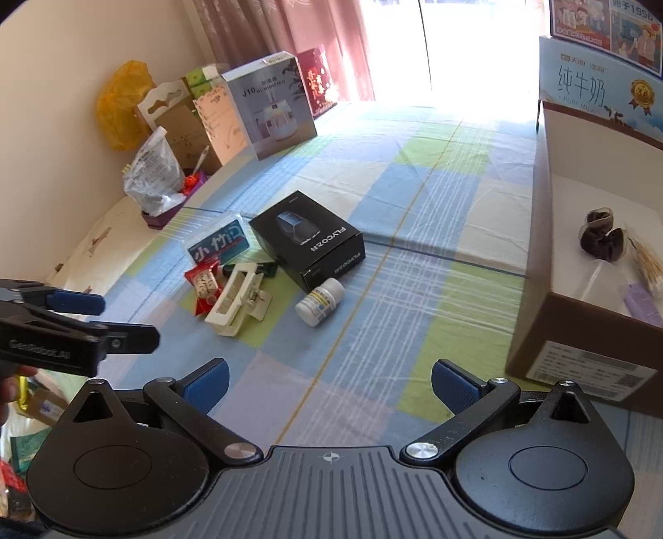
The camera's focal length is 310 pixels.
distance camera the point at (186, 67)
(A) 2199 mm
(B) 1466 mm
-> B
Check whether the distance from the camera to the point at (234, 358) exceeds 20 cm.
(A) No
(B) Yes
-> B
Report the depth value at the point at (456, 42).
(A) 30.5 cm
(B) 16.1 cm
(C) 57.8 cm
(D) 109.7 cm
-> D
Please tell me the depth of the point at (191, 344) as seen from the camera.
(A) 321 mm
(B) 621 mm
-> A
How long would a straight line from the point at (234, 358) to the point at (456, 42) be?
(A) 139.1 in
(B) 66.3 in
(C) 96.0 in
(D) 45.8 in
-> B
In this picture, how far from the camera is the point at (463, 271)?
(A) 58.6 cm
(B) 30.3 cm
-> B
